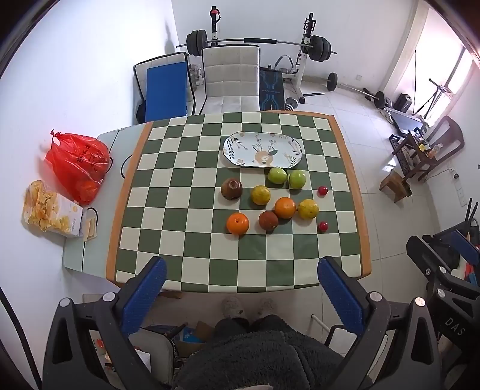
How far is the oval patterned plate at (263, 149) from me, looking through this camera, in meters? The depth is 0.633 m.
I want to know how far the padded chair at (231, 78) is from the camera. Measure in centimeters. Roughly 109.4 cm from the viewpoint.
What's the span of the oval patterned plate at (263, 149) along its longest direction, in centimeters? Best guess, 28.4 cm.
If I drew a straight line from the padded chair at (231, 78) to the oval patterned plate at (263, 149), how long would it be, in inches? It comes to 33.7 in.
